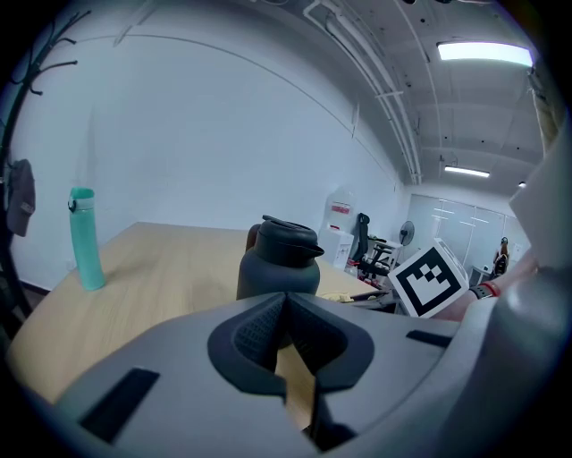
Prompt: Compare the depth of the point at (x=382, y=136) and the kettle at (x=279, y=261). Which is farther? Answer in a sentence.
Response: The point at (x=382, y=136) is more distant.

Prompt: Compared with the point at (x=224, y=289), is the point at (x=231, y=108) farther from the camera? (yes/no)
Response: yes

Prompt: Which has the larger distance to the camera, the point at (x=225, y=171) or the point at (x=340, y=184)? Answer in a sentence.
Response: The farther one is the point at (x=340, y=184).

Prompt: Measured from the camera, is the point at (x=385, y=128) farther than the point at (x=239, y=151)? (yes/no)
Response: yes

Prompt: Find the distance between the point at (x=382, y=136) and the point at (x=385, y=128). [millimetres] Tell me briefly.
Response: Close to 321 mm.

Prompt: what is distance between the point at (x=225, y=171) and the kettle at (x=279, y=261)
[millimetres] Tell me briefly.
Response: Straight line: 961 mm.

